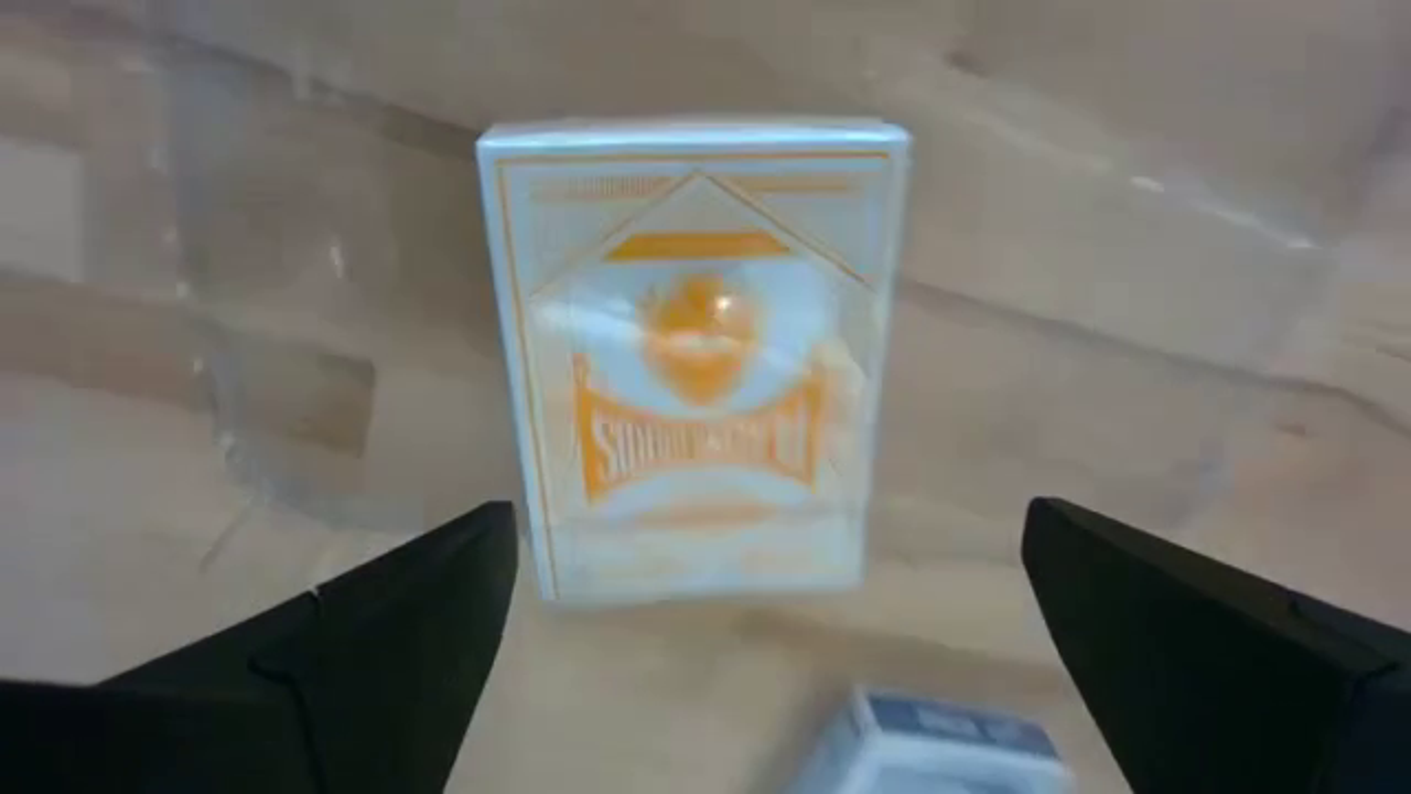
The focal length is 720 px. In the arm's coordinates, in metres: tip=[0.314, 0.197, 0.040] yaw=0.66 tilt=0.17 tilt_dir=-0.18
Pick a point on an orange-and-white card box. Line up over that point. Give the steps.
Orange-and-white card box: at (693, 389)
Where the gripper would land: (749, 439)
Gap right in the image ≈ -0.010 m
Gap up in the image ≈ 0.012 m
Image right, in the arm's axes = (cos(yaw), sin(yaw)) = (cos(0.66), sin(0.66)) = (0.790, 0.613)
Image up, in the arm's axes = (-sin(yaw), cos(yaw)) = (-0.613, 0.790)
Move = gap right × image right + gap up × image up = -0.010 × (0.790, 0.613) + 0.012 × (-0.613, 0.790) = (-0.015, 0.003) m
Goal = tip + move = (0.314, 0.197) + (-0.015, 0.003) = (0.299, 0.200) m
Length of the move = √((-0.015)² + 0.003²) = 0.015 m
Lined up before moving (within 0.02 m)? 0.015 < 0.02, so yes
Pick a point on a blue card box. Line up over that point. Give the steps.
Blue card box: at (938, 746)
Where the gripper would land: (749, 439)
Gap right in the image ≈ 0.055 m
Gap up in the image ≈ -0.104 m
Image right, in the arm's axes = (cos(yaw), sin(yaw)) = (cos(0.66), sin(0.66)) = (0.790, 0.613)
Image up, in the arm's axes = (-sin(yaw), cos(yaw)) = (-0.613, 0.790)
Move = gap right × image right + gap up × image up = 0.055 × (0.790, 0.613) + (-0.104) × (-0.613, 0.790) = (0.107, -0.048) m
Goal = tip + move = (0.314, 0.197) + (0.107, -0.048) = (0.421, 0.149) m
Length of the move = √(0.107² + (-0.048)²) = 0.117 m
Lined up before moving (within 0.02 m)? 0.117 ≥ 0.02, so no
